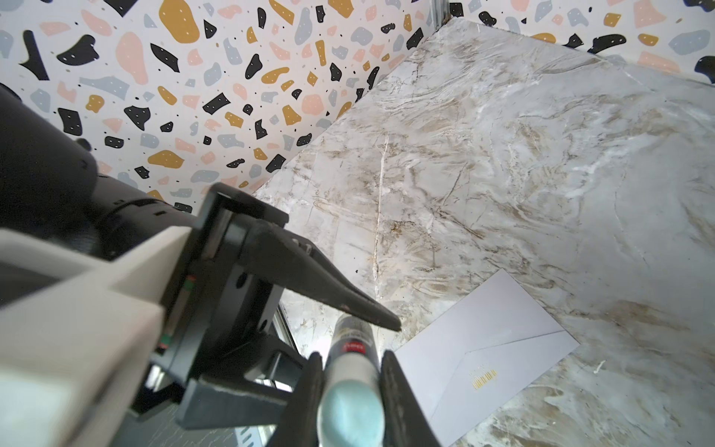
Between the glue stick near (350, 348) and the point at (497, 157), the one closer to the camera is the glue stick near (350, 348).
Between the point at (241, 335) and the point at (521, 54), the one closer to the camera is the point at (241, 335).
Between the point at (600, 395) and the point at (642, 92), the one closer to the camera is the point at (600, 395).
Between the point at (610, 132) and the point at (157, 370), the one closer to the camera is the point at (157, 370).
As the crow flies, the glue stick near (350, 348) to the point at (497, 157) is 440mm.
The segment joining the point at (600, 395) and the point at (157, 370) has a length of 401mm.
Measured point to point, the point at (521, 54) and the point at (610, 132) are 233mm apart.
